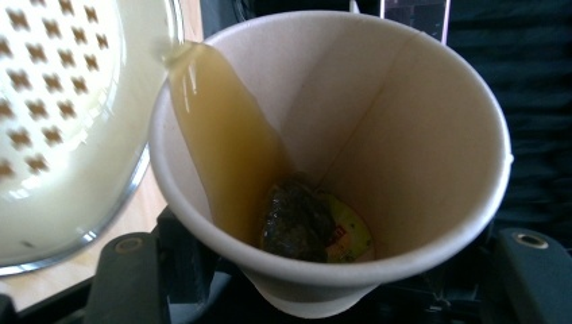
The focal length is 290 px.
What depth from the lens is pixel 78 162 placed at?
12.1cm

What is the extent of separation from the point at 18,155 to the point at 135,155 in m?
0.04

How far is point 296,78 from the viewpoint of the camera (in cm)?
7.8

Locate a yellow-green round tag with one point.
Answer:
[351, 236]

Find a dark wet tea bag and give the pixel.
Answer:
(297, 223)

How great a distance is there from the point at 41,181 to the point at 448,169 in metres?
0.14

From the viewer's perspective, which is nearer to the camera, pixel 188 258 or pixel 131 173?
pixel 188 258

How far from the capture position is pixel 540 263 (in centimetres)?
5.3

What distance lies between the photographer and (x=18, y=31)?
0.10 metres

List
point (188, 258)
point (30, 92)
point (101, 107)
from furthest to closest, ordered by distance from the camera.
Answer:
point (101, 107), point (30, 92), point (188, 258)

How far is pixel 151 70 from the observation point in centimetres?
14.0

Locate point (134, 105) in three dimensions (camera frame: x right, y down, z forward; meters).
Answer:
(-0.071, -0.026, 0.136)

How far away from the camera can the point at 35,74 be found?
0.362 feet

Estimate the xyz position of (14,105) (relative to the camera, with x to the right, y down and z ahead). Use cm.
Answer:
(-9.7, -2.0, 10.4)

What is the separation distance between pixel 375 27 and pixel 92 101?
0.12m

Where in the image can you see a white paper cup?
(417, 135)

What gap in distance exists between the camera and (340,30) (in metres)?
0.07

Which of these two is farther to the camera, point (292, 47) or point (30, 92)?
point (30, 92)

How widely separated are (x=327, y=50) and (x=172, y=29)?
4.12 inches

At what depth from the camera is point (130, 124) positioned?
134 millimetres
